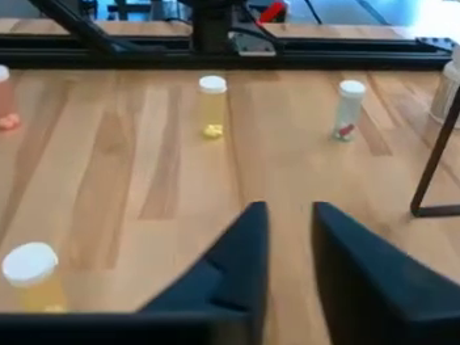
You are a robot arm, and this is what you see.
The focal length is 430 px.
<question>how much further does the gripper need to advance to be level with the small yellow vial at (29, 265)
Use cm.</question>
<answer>About 9.8cm</answer>
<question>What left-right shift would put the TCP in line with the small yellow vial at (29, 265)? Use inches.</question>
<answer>Left 5.3in</answer>
